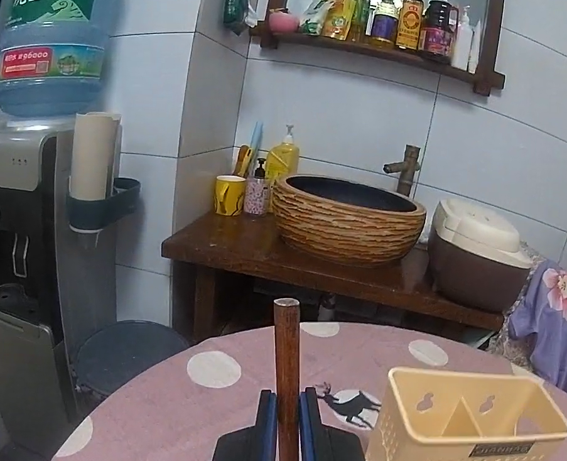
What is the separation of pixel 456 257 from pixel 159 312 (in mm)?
750

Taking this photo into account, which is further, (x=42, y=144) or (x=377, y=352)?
(x=42, y=144)

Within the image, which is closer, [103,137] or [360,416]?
[360,416]

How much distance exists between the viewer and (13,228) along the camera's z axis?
66.1cm

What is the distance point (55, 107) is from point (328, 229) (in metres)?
0.65

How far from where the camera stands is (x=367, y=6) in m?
0.98

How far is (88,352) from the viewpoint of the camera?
31.58 inches

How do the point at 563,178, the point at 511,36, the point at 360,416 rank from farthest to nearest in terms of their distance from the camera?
the point at 563,178 > the point at 511,36 > the point at 360,416

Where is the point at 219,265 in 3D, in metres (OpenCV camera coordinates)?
(-0.140, 0.076, 0.835)

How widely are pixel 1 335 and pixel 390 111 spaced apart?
1246 mm

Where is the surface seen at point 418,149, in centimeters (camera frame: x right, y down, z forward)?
(38.8, -24.6, 106.4)

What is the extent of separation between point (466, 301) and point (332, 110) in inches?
27.57

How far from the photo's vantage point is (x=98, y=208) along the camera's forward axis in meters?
0.69

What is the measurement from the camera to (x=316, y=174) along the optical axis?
1.10 metres

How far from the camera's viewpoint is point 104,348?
827 millimetres

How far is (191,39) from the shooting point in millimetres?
778

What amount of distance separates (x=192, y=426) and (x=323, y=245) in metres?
0.54

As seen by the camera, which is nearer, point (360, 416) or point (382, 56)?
point (360, 416)

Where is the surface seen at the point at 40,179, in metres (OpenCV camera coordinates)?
(-0.449, -0.116, 0.614)

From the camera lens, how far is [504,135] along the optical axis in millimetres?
1066

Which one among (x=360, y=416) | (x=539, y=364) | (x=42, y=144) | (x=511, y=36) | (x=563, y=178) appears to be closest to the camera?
(x=360, y=416)

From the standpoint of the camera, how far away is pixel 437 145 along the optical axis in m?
1.12

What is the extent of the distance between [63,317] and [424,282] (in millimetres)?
831
